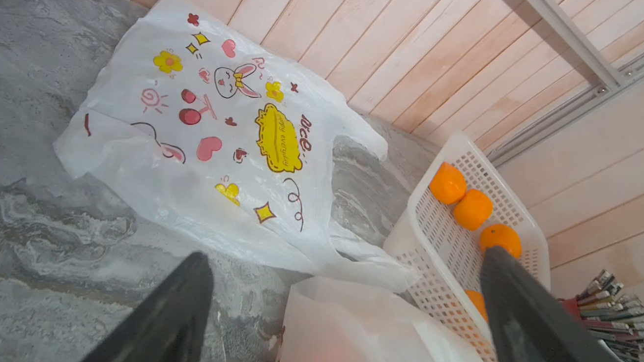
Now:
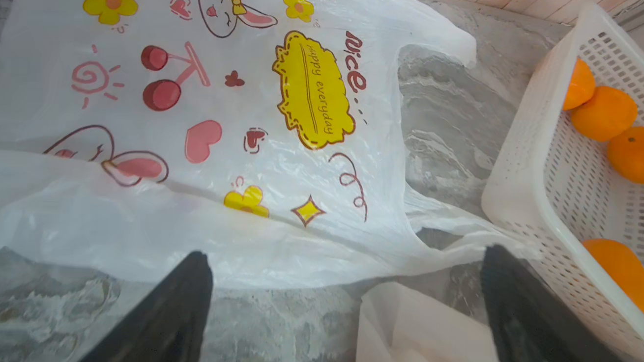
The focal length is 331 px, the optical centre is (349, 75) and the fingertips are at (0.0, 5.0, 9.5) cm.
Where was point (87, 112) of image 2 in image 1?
[145, 114]
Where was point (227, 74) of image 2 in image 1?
[226, 117]
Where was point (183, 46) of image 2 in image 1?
[203, 96]
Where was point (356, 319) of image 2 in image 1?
[286, 300]
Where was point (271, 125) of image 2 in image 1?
[251, 150]
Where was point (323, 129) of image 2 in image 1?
[282, 161]
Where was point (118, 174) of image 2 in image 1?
[163, 148]
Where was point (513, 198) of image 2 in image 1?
[403, 235]
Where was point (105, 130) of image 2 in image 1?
[152, 128]
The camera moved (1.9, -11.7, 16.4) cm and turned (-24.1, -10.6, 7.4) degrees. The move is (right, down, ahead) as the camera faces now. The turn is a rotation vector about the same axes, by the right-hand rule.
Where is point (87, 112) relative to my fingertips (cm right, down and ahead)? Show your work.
In image 1: (145, 114)
Lens distortion: small
Without the rotation = (145, 114) rotated by (24.1, 10.6, -7.4) degrees = (216, -5)
Shift in x = 216 - 87 = 129 px
Pixels from centre = 216 - 349 = -133 px
Depth = (focal length * move right - pixels from centre * move ahead) / shift = (331 * 1.9 - (-133) * 16.4) / 129 = (628.9 - (-2181.2)) / 129 = 2810.1 / 129 = 21.8 cm
Right of the camera = (x - centre x) * depth / focal length = (87 - 349) * 21.8 / 331 = -17.3 cm
Down from the camera = (y - centre y) * depth / focal length = (112 - 75) * 21.8 / 331 = 2.4 cm
From the fingertips = (right, down, depth) - fingertips = (-17.3, 2.4, 21.8) - (0.0, 5.0, 9.5) = (-17.3, -2.6, 12.3) cm
If I closed now, would that point be between the fingertips? no
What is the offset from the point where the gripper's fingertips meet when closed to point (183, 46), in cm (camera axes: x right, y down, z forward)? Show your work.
In image 1: (203, 96)
Lens distortion: small
Without the rotation = (203, 96) rotated by (24.1, 10.6, -7.4) degrees = (261, -30)
Shift in x = 261 - 183 = 78 px
Pixels from centre = 261 - 349 = -88 px
Depth = (focal length * move right - pixels from centre * move ahead) / shift = (331 * 1.9 - (-88) * 16.4) / 78 = (628.9 - (-1443.2)) / 78 = 2072.1 / 78 = 26.6 cm
Right of the camera ≈ -13.4 cm
Down from the camera ≈ -2.1 cm
From the fingertips = (right, down, depth) - fingertips = (-13.4, -2.1, 26.6) - (0.0, 5.0, 9.5) = (-13.4, -7.1, 17.1) cm
If I closed now, would that point be between the fingertips? no
